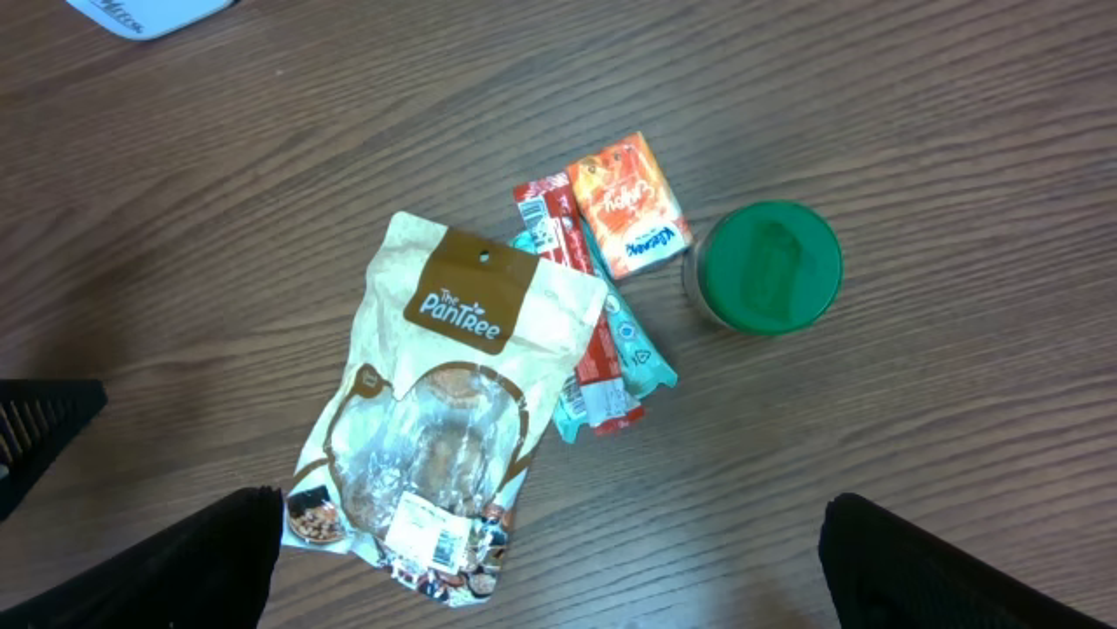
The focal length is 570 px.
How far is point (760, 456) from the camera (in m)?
0.358
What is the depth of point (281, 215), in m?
0.384
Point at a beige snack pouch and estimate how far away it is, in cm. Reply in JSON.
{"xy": [479, 313], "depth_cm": 34.3}
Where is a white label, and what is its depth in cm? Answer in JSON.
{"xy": [428, 532], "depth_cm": 35.1}
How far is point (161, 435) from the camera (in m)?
0.399
